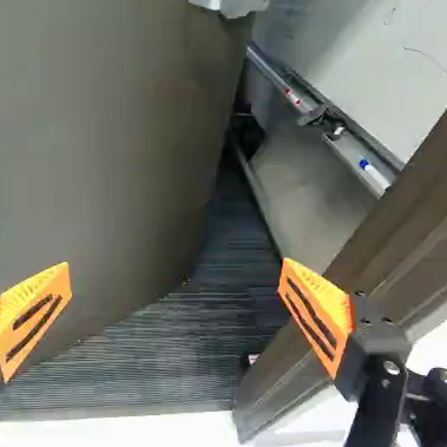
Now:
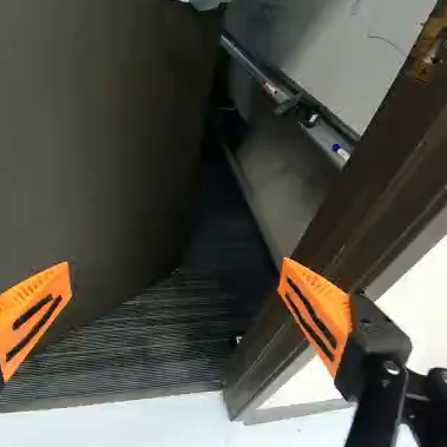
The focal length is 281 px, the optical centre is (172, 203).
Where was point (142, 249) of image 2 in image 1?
[154, 259]
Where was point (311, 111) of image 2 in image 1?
[337, 123]
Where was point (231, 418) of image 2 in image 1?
[241, 440]
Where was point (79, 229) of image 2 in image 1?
[92, 239]
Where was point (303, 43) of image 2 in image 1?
[330, 51]
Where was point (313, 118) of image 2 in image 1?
[338, 131]
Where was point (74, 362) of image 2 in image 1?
[81, 372]
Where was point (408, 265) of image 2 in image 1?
out of view
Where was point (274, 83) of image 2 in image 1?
[297, 92]
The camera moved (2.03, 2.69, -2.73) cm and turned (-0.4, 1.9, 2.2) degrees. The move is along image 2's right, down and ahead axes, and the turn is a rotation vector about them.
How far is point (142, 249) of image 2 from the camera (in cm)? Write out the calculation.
Match in image 1: (154, 259)
Lens distortion: small
Corrected for the turn = (154, 259) rotated by (0.4, -1.9, -2.2) degrees = (147, 258)
Shift in y = 258 - 249 = 9 px, too small to triangulate
Depth by eye ~ 100.4 cm
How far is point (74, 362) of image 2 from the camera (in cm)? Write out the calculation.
Match in image 1: (81, 372)
Lens distortion: small
Corrected for the turn = (81, 372) rotated by (0.4, -1.9, -2.2) degrees = (78, 375)
Shift in y = 375 - 362 = 13 px
Pixels from centre = 375 - 203 = 172 px
Depth = (focal length * move down - pixels from centre * move ahead) / shift = (281 * 2.69 - 172 * (-2.73)) / 13 = (755.89 - (-469.56)) / 13 = 1225.45 / 13 = 94.3 cm
